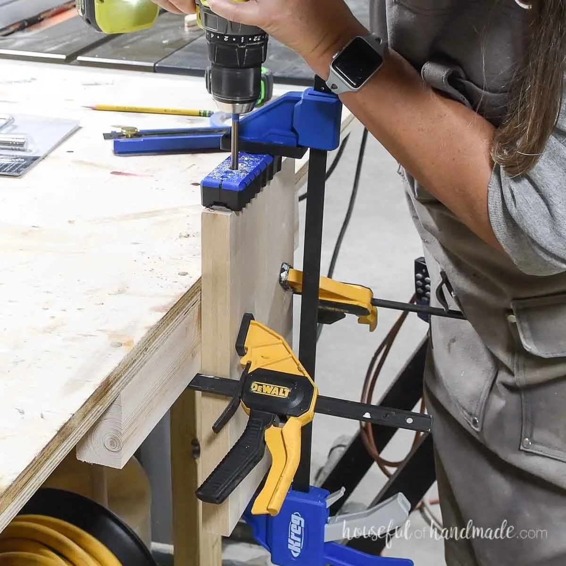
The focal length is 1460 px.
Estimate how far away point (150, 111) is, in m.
1.558
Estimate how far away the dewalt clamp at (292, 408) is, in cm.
114.8
